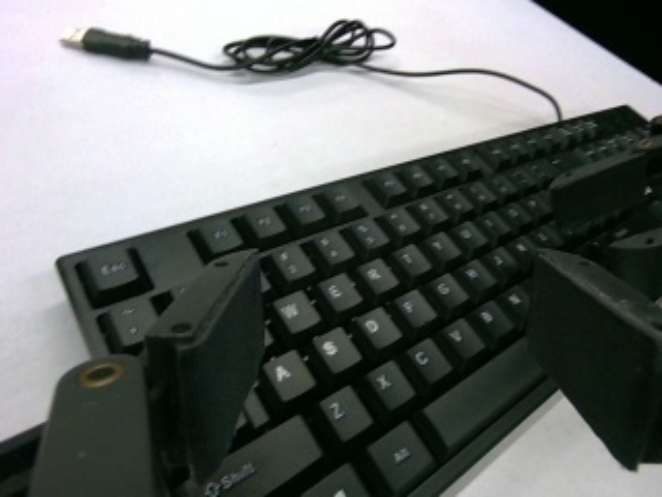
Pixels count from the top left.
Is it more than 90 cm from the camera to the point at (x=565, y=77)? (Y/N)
N

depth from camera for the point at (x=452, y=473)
Somewhere near 14.0 cm.

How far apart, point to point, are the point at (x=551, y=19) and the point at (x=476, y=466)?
57.7 cm

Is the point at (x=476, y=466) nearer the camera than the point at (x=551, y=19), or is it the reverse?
The point at (x=476, y=466).

